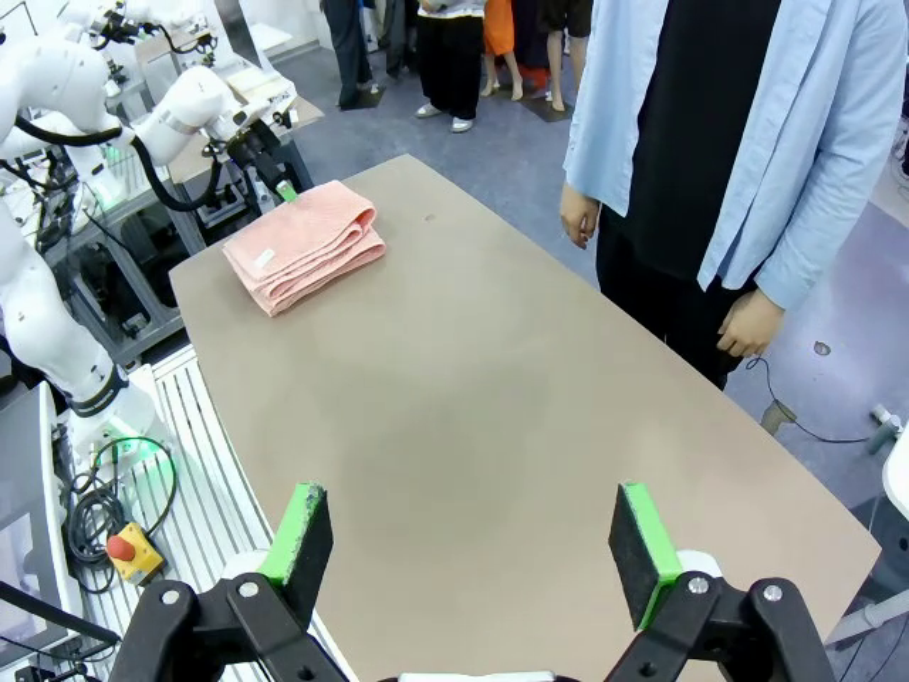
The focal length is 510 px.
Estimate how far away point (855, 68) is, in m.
0.38
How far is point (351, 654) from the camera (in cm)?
48.9
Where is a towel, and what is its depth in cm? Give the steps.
Position in the image: (306, 246)
Endpoints: (240, 281), (373, 207)
Span in the image = sqrt((373 - 240)^2 + (281 - 207)^2) = 152 px
Physical span: about 27.0 cm
Distance = focal length * physical span / span in the image = 510 * 27.0 / 152 = 90.6 cm
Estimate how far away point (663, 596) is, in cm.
9.4
